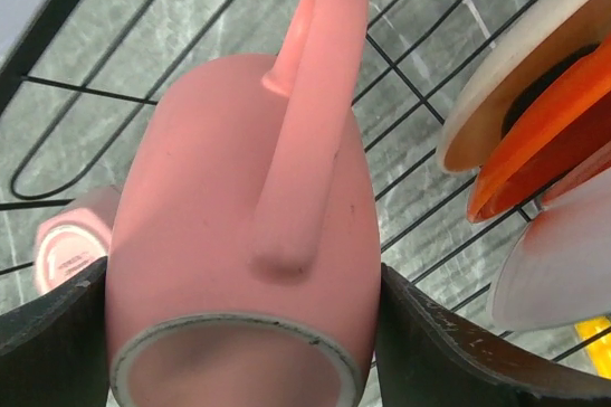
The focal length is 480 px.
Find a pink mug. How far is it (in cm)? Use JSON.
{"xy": [242, 277], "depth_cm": 9.7}
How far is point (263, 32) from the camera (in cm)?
31.9
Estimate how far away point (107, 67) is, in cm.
36.6
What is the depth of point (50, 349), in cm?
9.1
